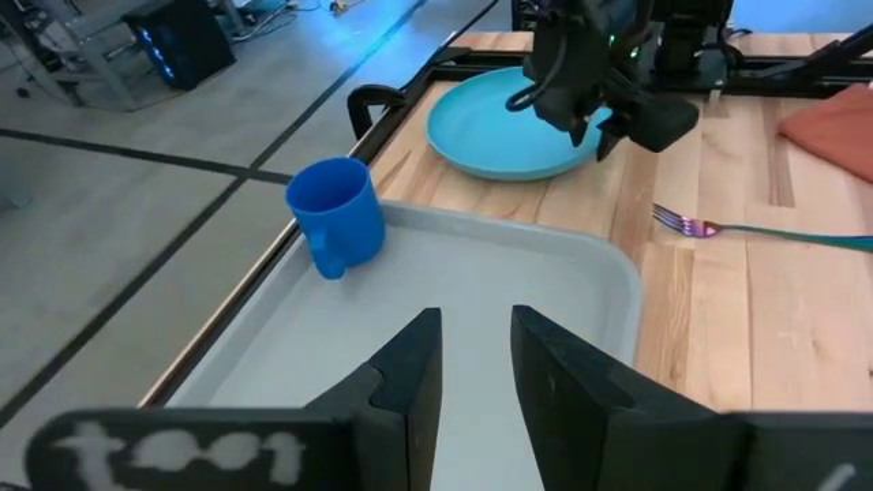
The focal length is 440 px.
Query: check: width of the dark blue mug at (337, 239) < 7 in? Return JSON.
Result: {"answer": true}
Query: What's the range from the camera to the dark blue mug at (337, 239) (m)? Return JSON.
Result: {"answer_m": 0.449}
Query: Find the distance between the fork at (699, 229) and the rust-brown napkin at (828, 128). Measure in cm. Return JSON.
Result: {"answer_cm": 23.6}
